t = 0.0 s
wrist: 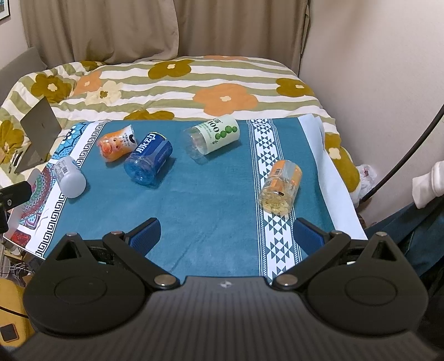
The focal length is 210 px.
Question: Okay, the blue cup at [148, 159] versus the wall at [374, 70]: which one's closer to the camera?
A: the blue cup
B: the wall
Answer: A: the blue cup

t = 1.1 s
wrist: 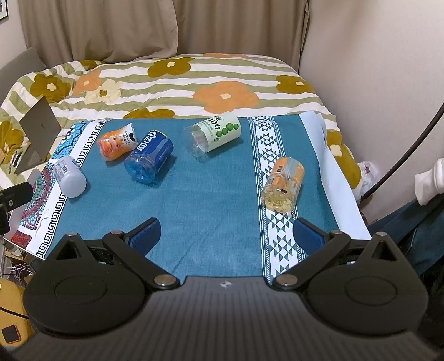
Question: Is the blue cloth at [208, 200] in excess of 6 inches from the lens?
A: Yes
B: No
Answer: A: Yes

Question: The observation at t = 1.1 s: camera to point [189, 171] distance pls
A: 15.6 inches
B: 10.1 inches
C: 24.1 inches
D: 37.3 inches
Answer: A: 15.6 inches

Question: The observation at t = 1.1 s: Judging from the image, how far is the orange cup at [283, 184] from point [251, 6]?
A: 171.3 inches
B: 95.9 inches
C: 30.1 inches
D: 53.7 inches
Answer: D: 53.7 inches

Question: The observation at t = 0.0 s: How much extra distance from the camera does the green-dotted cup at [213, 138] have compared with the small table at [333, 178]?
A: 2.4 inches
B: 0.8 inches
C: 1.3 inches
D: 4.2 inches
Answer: A: 2.4 inches

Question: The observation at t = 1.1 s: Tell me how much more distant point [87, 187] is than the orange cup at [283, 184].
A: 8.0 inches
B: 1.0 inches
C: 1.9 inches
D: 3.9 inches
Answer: C: 1.9 inches

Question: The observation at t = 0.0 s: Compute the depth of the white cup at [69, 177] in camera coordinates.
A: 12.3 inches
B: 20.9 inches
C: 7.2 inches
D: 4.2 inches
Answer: A: 12.3 inches

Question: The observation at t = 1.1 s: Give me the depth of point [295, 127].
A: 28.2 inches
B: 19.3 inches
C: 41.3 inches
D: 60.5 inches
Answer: B: 19.3 inches

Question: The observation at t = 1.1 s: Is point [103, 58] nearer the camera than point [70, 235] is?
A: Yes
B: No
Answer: B: No

